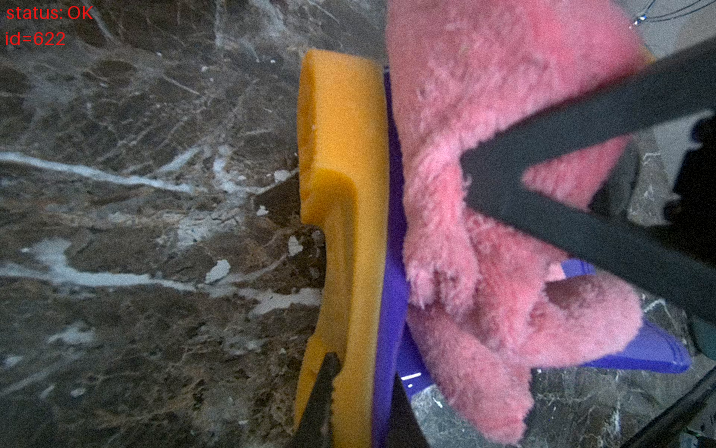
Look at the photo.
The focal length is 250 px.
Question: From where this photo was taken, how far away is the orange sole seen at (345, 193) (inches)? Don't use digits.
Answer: three inches

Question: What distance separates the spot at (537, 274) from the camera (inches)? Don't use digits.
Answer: three inches

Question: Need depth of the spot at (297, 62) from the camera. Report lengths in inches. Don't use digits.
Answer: seven inches

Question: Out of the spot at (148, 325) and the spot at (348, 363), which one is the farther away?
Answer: the spot at (148, 325)

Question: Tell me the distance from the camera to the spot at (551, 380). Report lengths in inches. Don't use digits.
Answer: eight inches

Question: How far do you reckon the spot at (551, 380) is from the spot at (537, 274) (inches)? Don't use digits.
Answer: nine inches

